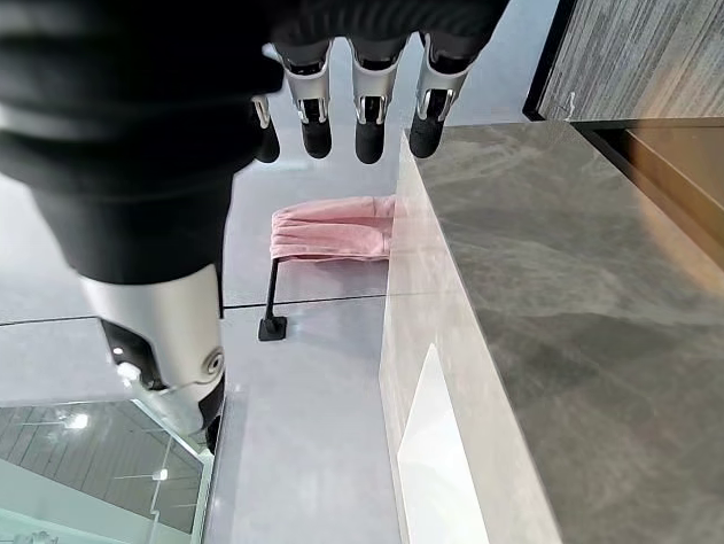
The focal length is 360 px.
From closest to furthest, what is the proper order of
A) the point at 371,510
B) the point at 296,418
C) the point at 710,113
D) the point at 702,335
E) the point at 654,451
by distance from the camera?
the point at 654,451 → the point at 702,335 → the point at 371,510 → the point at 296,418 → the point at 710,113

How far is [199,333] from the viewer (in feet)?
0.265

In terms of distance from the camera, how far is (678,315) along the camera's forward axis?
0.174 m

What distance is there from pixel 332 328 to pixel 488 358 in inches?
27.25

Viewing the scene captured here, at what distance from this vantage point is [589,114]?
1.283 metres

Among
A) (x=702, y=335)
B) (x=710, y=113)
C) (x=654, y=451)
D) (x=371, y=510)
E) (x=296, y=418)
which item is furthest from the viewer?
(x=710, y=113)

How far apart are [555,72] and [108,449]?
1.578m

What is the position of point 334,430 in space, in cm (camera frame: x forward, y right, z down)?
(65.6, -5.1, 29.4)

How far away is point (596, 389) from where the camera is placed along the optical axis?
0.476 ft

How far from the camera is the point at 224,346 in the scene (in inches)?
31.23

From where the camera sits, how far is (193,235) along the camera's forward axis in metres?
0.062

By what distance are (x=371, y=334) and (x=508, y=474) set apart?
680mm

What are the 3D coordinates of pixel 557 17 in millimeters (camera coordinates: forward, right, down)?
(1132, 574, -748)

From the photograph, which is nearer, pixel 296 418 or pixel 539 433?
pixel 539 433

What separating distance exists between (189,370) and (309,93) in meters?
0.107

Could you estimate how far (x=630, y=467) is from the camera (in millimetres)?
125

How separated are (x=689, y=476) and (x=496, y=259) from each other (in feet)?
0.369

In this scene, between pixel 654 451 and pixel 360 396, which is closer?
pixel 654 451

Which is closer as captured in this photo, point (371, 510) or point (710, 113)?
point (371, 510)

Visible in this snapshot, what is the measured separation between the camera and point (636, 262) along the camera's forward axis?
19.9 cm

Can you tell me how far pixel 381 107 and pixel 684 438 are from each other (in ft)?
0.554

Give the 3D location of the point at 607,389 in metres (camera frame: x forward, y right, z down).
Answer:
(0.145, 0.096, 0.046)

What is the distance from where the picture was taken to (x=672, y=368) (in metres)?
0.153
